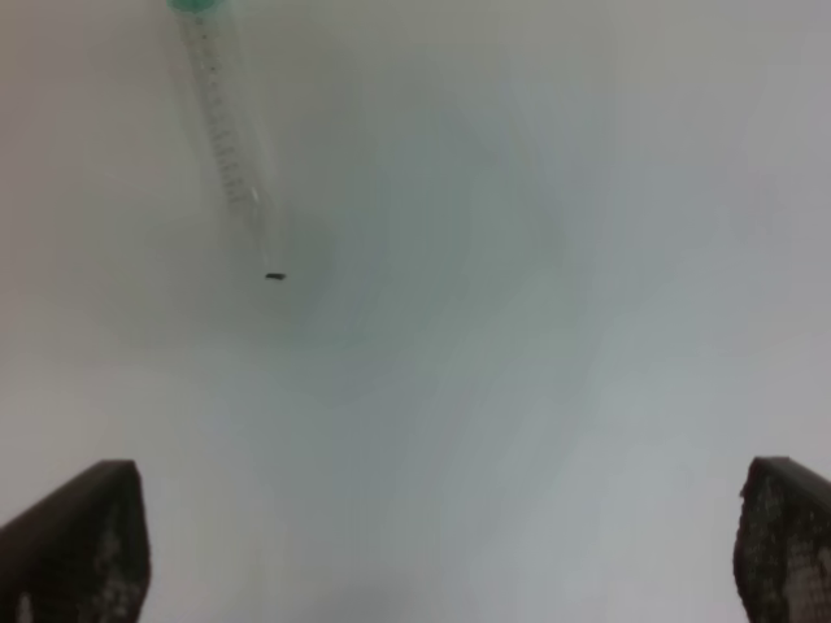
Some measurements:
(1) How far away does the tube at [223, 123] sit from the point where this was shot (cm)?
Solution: 33 cm
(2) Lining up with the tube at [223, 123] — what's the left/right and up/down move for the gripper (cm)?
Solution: Left: 8 cm / up: 2 cm
